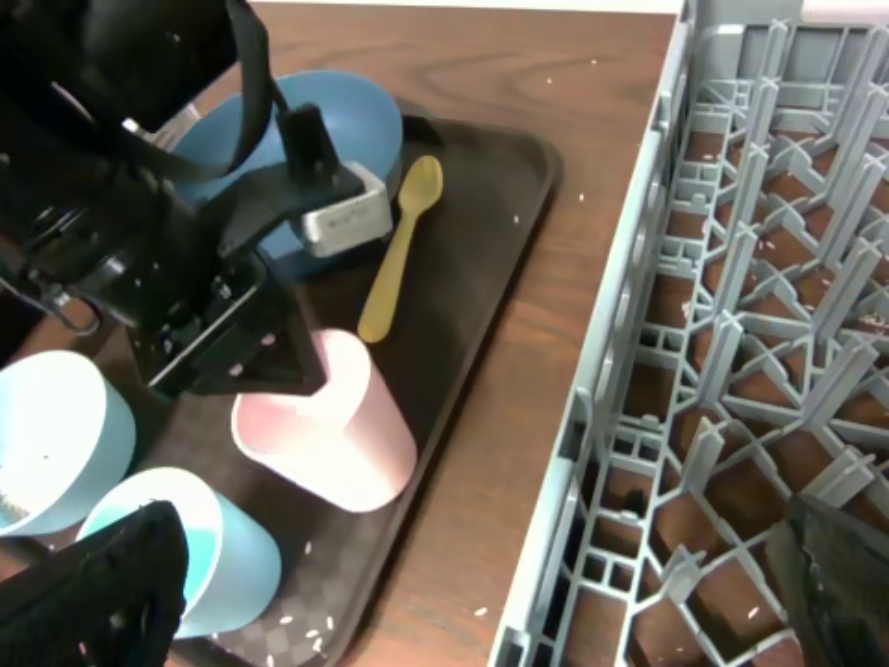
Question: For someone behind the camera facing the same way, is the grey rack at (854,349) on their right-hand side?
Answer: yes

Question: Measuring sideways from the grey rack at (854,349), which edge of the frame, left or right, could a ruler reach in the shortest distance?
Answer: right

